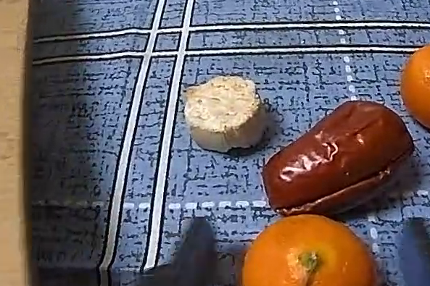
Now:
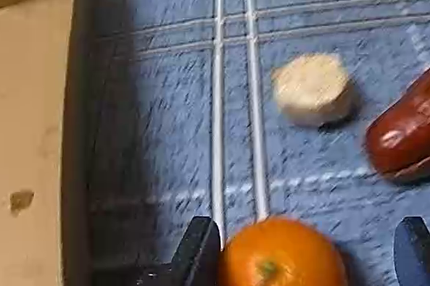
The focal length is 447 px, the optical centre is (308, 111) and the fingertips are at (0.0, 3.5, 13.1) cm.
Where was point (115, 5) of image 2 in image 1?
[61, 6]
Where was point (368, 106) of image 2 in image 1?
[283, 135]
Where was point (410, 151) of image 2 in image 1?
[306, 188]
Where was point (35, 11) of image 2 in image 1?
out of view
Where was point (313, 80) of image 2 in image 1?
[224, 103]
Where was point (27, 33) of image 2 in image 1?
out of view
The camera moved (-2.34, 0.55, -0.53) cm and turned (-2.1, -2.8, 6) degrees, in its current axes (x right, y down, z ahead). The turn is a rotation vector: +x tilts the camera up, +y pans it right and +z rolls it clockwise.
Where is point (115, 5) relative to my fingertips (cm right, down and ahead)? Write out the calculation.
In image 1: (61, 6)
Lens distortion: too large to triangulate
Depth ~ 21.2 cm
Right of the camera ~ -10.0 cm
Down from the camera ~ -5.5 cm
From the fingertips = (right, down, depth) - fingertips = (-10.0, -5.5, 21.2) - (0.0, 3.5, 13.1) = (-10.0, -9.0, 8.1) cm
If I closed now, would that point be between the fingertips? no
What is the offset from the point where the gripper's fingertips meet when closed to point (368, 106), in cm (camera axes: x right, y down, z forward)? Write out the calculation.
In image 1: (283, 135)
Lens distortion: small
With the camera's turn undone = (283, 135) rotated by (2.1, 2.8, -6) degrees = (307, 120)
Disparity in x = 307 - 368 = -61 px
Pixels from centre = 307 - 308 = -1 px
Depth = (focal length * move right - pixels from centre * move ahead) / disparity = (447 * (-2.34) - (-1) * (-0.53)) / (-61) = (-1045.98 - 0.53) / (-61) = -1046.51 / (-61) = 17.2 cm
Right of the camera = (x - centre x) * depth / focal length = (368 - 308) * 17.2 / 447 = 2.3 cm
Down from the camera = (y - centre y) * depth / focal length = (106 - 111) * 17.2 / 447 = -0.2 cm
From the fingertips = (right, down, depth) - fingertips = (2.3, -0.2, 17.2) - (0.0, 3.5, 13.1) = (2.3, -3.7, 4.1) cm
If I closed now, would that point be between the fingertips? no
